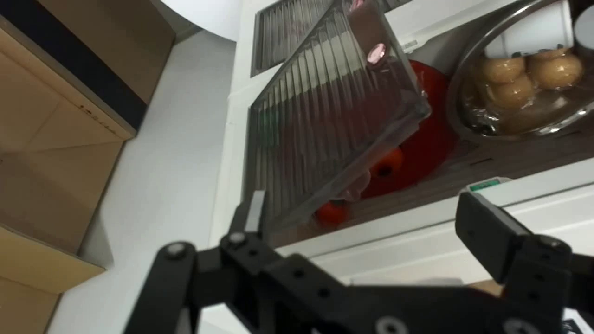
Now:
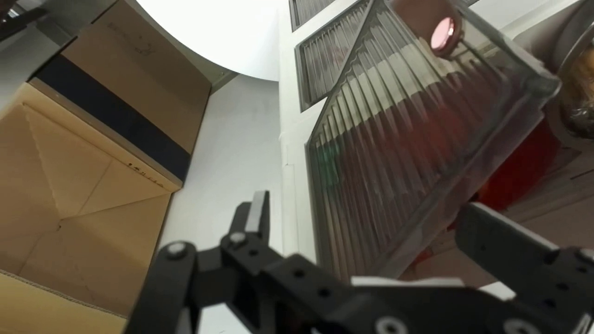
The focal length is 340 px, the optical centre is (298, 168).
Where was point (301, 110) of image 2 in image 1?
[251, 75]
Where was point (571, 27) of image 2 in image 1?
[472, 38]
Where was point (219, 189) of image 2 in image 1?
[173, 143]
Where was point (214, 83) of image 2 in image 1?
[178, 34]
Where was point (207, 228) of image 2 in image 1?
[158, 178]
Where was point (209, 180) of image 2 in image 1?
[164, 132]
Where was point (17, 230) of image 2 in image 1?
out of view
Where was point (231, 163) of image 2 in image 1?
[188, 118]
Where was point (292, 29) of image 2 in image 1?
out of view
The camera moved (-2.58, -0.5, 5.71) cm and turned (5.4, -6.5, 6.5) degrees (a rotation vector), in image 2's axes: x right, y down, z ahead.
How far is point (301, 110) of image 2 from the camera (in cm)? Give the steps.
Match in image 1: (251, 75)
Lens distortion: small
Without the rotation = (251, 75) rotated by (-5.4, 6.5, -6.5) degrees = (282, 113)
Shift in x = 282 - 301 = -19 px
Pixels from centre = 282 - 298 = -16 px
Depth = (focal length * move right - pixels from centre * move ahead) / shift = (340 * (-2.58) - (-16) * 5.71) / (-19) = (-877.2 - (-91.36)) / (-19) = -785.84 / (-19) = 41.4 cm
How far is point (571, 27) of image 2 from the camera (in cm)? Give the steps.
Match in image 1: (472, 38)
Lens distortion: small
Without the rotation = (472, 38) rotated by (-5.4, 6.5, -6.5) degrees = (502, 45)
Shift in x = 502 - 571 = -69 px
Pixels from centre = 502 - 298 = 204 px
Depth = (focal length * move right - pixels from centre * move ahead) / shift = (340 * (-2.58) - 204 * 5.71) / (-69) = (-877.2 - 1164.84) / (-69) = -2042.04 / (-69) = 29.6 cm
